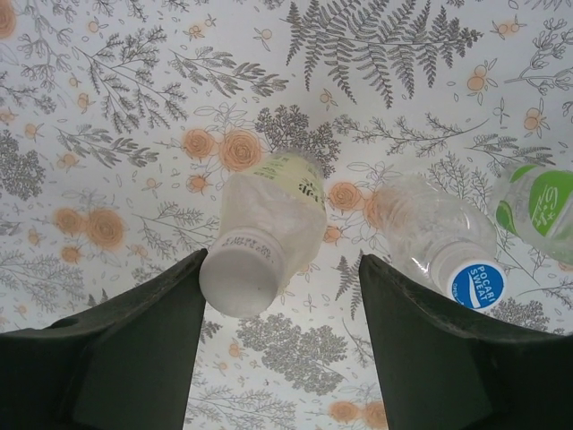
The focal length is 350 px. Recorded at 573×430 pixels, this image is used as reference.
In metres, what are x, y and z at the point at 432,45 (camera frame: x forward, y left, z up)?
(0.288, -0.119, 0.139)

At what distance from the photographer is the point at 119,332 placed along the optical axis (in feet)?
0.231

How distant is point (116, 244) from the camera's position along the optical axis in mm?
377

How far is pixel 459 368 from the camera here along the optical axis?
62mm

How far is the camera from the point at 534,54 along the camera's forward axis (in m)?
0.280

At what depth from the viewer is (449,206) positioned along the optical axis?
0.710 ft

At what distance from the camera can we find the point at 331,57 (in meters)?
0.300

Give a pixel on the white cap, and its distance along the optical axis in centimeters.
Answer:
[240,279], 12.9 centimeters

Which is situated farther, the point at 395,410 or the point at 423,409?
the point at 395,410

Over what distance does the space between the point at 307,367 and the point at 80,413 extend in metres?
0.357

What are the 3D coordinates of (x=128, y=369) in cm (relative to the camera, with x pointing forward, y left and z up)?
(7.4, 3.4, -3.3)

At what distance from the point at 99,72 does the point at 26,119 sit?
0.097m

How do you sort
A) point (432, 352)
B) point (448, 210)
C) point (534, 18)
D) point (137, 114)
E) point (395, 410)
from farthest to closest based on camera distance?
1. point (137, 114)
2. point (534, 18)
3. point (448, 210)
4. point (395, 410)
5. point (432, 352)

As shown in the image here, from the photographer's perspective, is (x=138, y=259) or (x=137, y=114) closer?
(x=137, y=114)

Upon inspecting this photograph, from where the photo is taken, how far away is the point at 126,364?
0.074 metres

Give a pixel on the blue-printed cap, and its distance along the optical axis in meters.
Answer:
(474, 285), 0.172 meters

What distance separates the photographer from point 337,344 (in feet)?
1.230

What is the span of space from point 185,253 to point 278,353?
150 mm

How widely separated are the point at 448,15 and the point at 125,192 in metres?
0.335
